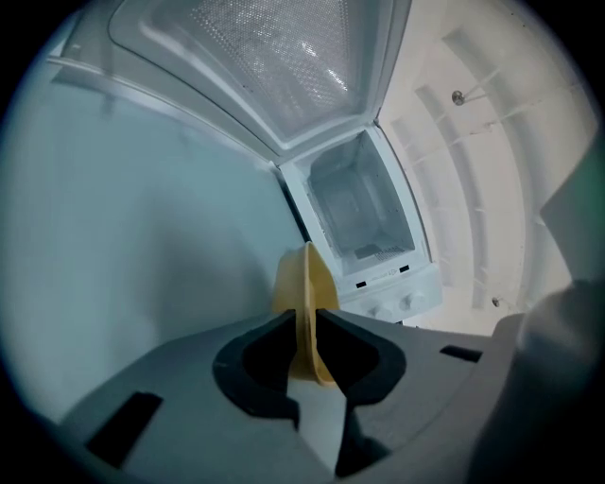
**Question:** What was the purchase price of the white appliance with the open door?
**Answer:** The photo cannot show its price.

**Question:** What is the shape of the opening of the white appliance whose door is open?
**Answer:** Roughly rectangular.

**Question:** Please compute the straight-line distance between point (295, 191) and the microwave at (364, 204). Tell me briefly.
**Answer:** Straight line: 30.5 cm.

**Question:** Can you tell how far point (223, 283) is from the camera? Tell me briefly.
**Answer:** Point (223, 283) sits about 10.2 cm away.

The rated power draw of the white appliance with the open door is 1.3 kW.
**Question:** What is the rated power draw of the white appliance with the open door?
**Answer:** 1.3 kW.

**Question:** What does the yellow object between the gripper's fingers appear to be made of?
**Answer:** It appears to be made of plastic.

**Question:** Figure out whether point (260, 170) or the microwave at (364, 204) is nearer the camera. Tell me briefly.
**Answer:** The nearer one is point (260, 170).

